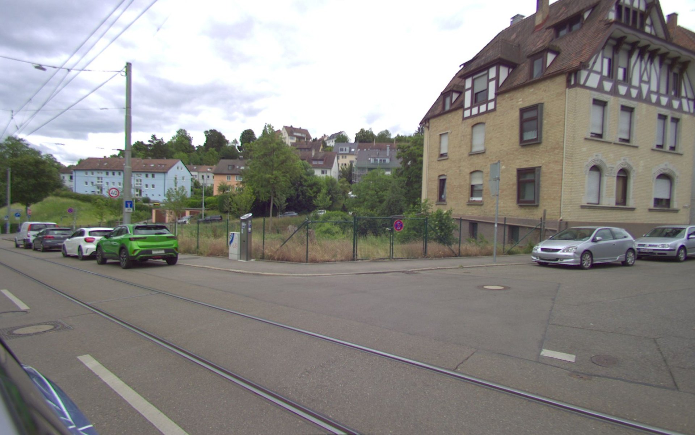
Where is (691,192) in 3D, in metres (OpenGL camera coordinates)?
(20.32, 1.36, -20.99)

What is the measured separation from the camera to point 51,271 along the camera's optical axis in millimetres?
12583

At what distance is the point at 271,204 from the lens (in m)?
68.5

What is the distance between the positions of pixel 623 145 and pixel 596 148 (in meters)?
2.13

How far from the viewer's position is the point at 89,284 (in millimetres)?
9491

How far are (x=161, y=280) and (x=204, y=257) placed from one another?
6.10 metres

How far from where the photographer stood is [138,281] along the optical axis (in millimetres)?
9970

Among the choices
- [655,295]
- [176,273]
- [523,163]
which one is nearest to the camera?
[655,295]

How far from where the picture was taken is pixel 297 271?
36.2ft

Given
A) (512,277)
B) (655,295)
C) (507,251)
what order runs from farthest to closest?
1. (507,251)
2. (512,277)
3. (655,295)

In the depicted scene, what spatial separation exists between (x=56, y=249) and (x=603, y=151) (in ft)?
102

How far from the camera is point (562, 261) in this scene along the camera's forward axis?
39.8 feet

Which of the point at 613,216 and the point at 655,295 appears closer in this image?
the point at 655,295

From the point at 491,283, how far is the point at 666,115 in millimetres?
19029

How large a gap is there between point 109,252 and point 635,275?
17262 mm

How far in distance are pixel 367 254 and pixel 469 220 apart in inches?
470

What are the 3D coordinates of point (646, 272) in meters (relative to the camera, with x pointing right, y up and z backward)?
(9.85, -1.77, -11.69)

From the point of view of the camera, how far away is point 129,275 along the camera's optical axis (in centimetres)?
1130

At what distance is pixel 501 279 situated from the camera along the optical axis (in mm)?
9919

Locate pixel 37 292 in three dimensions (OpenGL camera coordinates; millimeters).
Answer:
(-7104, -1725, -8435)

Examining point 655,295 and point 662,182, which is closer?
point 655,295

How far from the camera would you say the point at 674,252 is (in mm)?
14046

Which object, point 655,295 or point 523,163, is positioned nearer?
point 655,295
